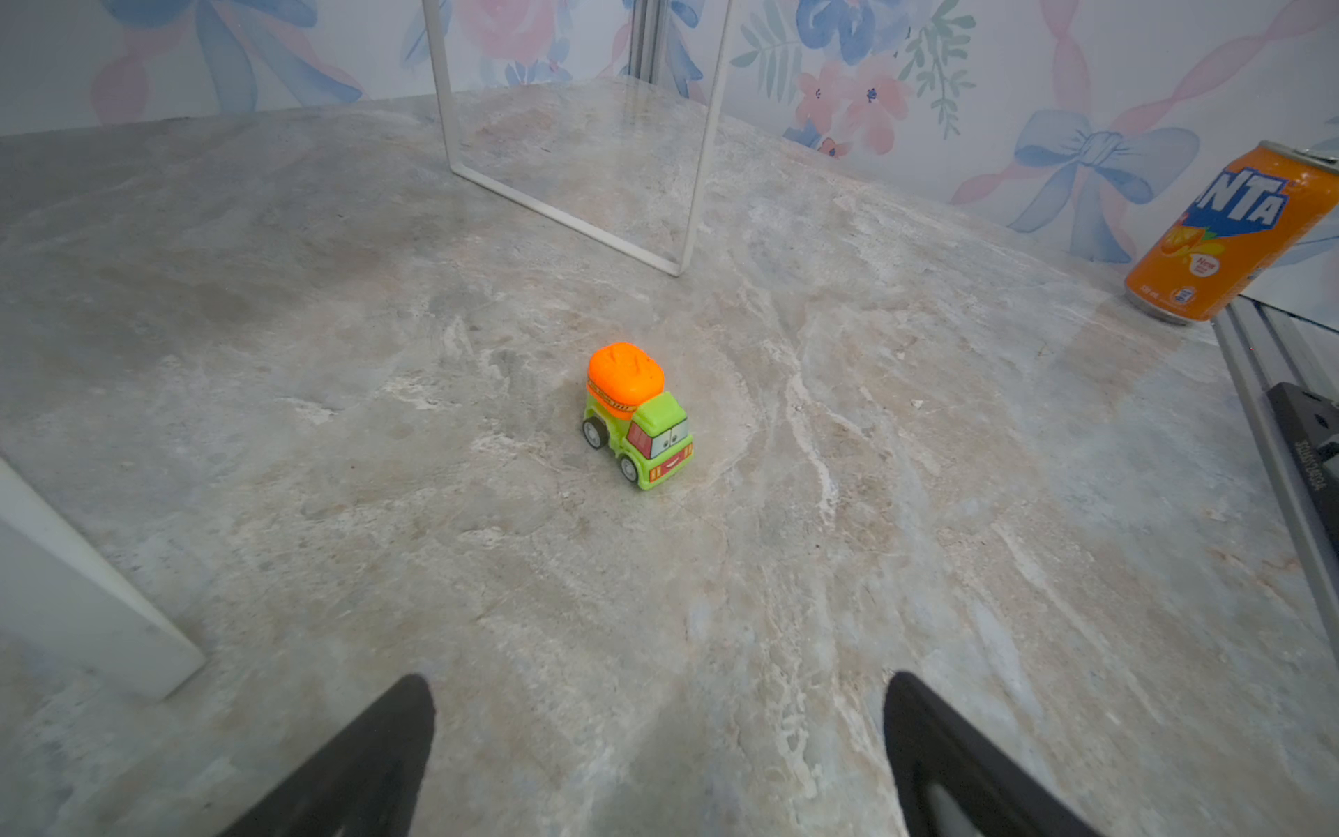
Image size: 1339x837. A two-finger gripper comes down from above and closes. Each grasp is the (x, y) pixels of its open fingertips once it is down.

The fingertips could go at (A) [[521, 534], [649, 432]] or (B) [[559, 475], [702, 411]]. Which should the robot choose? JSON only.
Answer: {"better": "B", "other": "finger_hits_object"}

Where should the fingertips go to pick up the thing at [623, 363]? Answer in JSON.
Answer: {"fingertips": [[582, 392], [695, 471]]}

